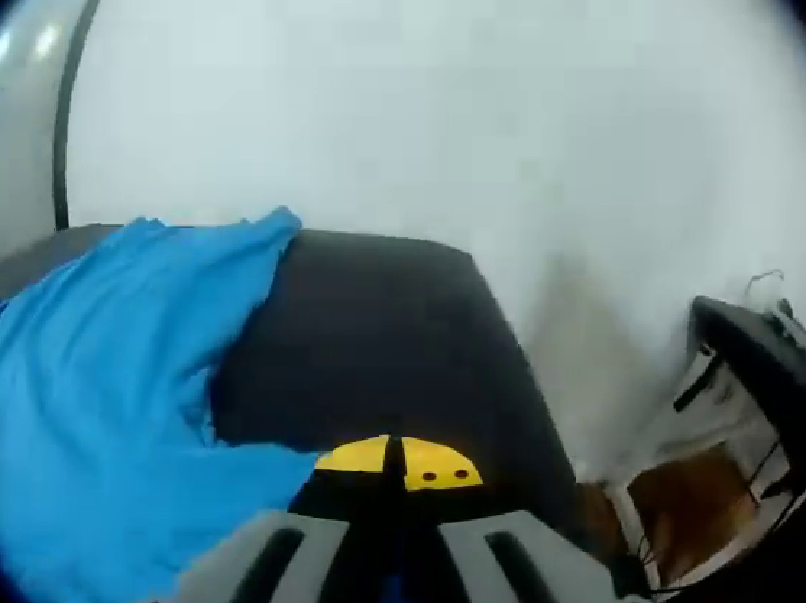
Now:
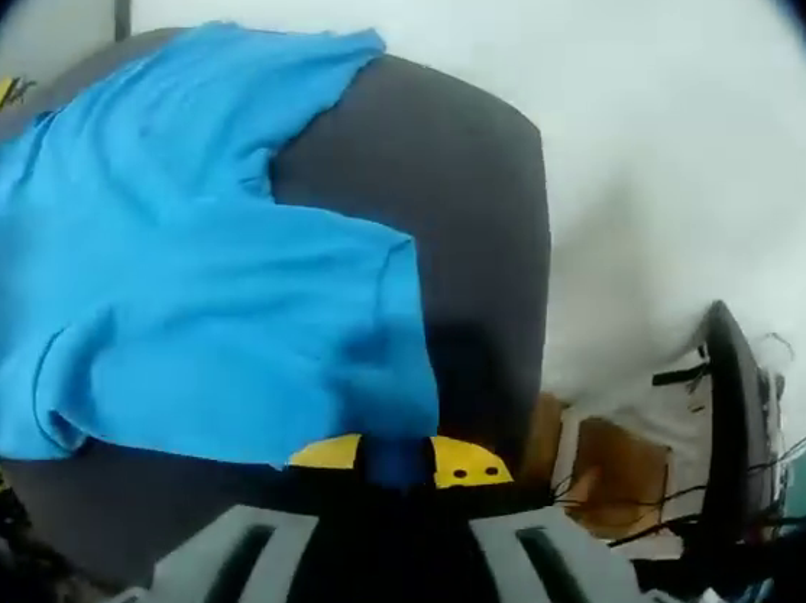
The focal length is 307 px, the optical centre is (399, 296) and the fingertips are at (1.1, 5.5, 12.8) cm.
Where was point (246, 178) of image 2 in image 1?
[188, 404]
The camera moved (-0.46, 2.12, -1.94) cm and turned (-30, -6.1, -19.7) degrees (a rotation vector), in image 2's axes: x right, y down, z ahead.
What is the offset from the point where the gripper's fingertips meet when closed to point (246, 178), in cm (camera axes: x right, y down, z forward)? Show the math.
In image 1: (188, 404)
Lens distortion: too large to triangulate
Estimated depth ≈ 15.7 cm
Right of the camera ≈ -9.1 cm
Down from the camera ≈ -7.1 cm
From the fingertips = (right, down, depth) − fingertips = (-9.1, -7.1, 15.7) − (1.1, 5.5, 12.8) = (-10.2, -12.6, 2.9) cm
If I closed now, would that point be between the fingertips? no
